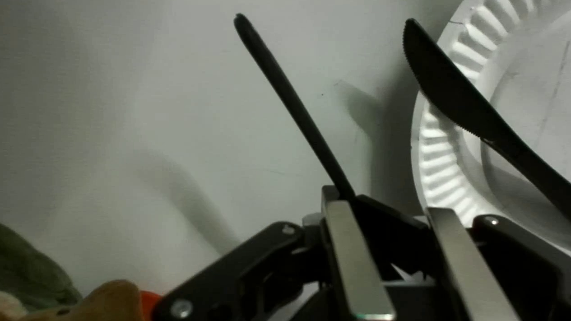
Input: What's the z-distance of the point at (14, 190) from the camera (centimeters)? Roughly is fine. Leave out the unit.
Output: 26
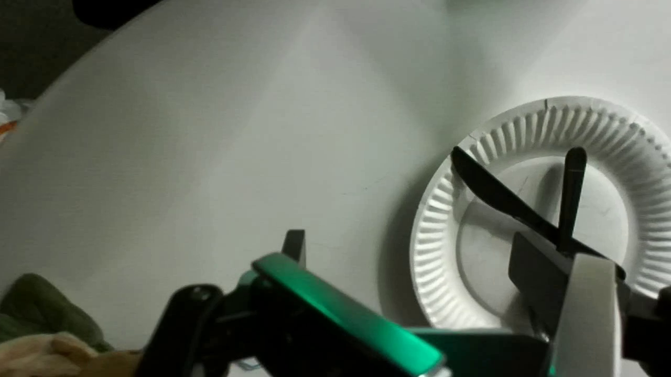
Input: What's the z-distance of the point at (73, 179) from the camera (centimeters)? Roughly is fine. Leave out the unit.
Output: 31
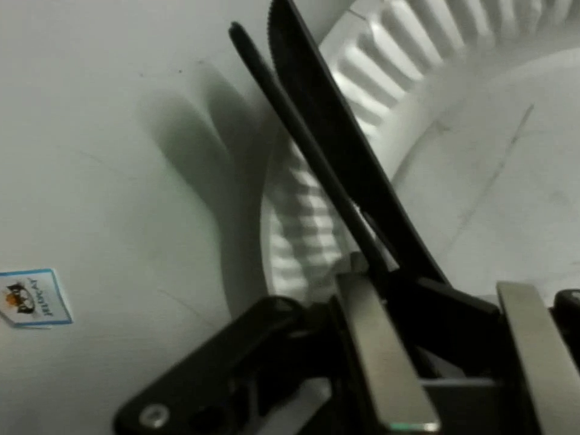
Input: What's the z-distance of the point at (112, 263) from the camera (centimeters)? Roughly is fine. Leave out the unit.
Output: 22
